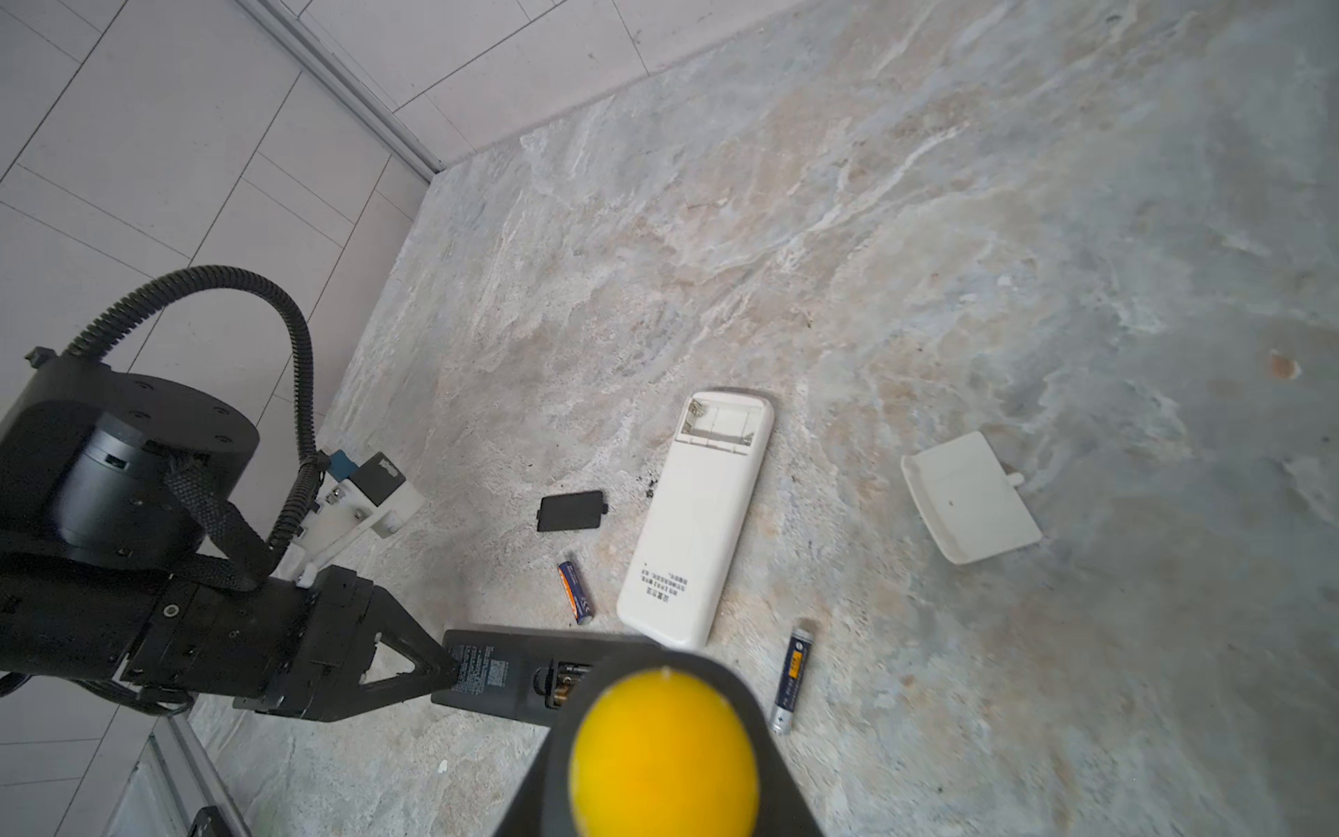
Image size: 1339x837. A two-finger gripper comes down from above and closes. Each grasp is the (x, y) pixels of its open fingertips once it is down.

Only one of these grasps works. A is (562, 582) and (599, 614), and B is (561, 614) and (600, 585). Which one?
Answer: B

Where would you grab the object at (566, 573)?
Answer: [[554, 614], [605, 576]]

